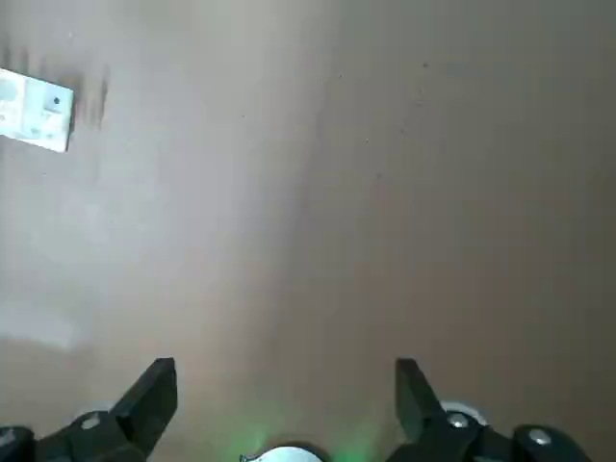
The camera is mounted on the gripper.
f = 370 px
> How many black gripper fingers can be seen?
Two
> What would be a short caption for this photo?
Robot gripper over a mostly bare surface
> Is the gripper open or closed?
Open
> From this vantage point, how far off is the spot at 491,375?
24.1 in.
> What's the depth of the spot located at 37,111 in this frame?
22.8 in.
